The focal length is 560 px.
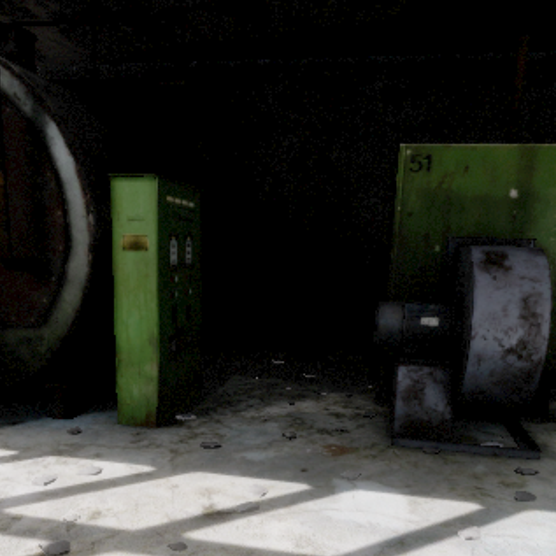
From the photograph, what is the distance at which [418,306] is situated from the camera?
5.70 meters

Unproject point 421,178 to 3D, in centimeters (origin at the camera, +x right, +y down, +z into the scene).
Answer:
(157, -102, 649)

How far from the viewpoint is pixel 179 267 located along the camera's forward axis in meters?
6.07

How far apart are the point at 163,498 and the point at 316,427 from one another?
2.26m

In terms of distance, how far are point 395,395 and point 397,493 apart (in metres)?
1.47

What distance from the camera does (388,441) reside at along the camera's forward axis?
543cm

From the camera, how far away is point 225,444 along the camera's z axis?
16.9ft

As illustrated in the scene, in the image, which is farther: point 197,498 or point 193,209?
point 193,209

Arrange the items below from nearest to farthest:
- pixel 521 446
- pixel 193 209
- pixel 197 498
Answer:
pixel 197 498, pixel 521 446, pixel 193 209

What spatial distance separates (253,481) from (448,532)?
60.8 inches

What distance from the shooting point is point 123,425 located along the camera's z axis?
562 cm

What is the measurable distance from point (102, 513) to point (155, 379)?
77.8 inches

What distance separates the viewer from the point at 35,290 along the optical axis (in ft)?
18.6

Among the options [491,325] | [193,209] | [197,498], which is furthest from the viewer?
[193,209]

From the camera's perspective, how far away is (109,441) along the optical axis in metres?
5.13

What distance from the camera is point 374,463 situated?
189 inches

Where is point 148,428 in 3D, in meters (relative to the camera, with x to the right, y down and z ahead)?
(-1.33, 1.56, 5.53)

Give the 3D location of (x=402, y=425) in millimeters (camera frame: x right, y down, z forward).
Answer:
(1245, 1498, 5454)

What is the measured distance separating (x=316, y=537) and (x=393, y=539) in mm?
511

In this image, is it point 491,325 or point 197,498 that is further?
point 491,325

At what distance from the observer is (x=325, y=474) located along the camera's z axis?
14.8ft

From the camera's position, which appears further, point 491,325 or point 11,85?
point 11,85

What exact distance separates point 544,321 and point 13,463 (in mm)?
4694
